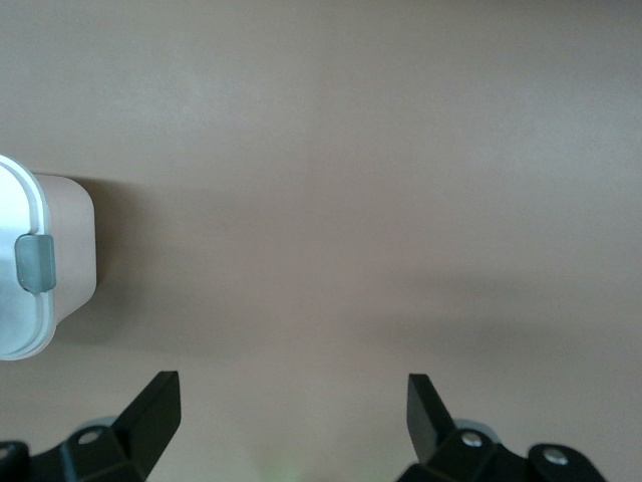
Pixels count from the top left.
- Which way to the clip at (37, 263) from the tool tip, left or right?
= left
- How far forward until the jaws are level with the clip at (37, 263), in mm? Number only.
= 261
